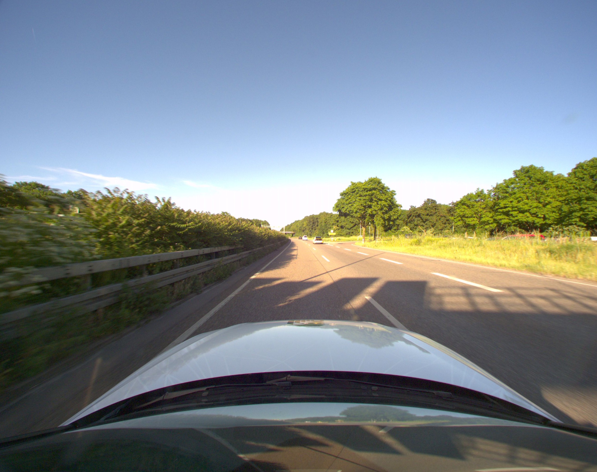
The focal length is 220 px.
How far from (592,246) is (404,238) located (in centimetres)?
1826

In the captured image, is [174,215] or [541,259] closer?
[174,215]

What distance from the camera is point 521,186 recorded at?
3605cm

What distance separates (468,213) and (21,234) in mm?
53454

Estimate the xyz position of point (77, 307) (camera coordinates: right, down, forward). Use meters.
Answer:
(-3.20, 1.02, 3.18)

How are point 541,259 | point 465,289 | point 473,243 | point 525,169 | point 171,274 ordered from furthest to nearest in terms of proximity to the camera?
1. point 525,169
2. point 473,243
3. point 541,259
4. point 465,289
5. point 171,274

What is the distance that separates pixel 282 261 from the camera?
13.8 metres

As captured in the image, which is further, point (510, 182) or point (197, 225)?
point (510, 182)

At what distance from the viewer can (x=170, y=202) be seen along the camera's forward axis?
21.8 ft

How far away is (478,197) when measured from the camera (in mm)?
42965

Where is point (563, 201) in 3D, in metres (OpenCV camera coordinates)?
(38.67, -4.80, 33.11)

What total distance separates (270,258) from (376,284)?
32.6 feet

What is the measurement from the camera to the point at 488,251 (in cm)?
1420

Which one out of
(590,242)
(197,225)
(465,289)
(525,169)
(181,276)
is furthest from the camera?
(525,169)

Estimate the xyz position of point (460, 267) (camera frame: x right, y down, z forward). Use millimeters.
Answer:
(7434, 1531, 10552)

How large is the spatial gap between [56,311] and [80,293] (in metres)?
0.36

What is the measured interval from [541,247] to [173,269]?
759 inches

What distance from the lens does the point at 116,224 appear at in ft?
17.5

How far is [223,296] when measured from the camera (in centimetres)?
586

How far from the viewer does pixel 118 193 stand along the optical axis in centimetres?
570

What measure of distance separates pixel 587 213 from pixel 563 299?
36293 millimetres

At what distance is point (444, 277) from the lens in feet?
26.7

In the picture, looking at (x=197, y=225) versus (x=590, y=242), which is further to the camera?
(x=590, y=242)
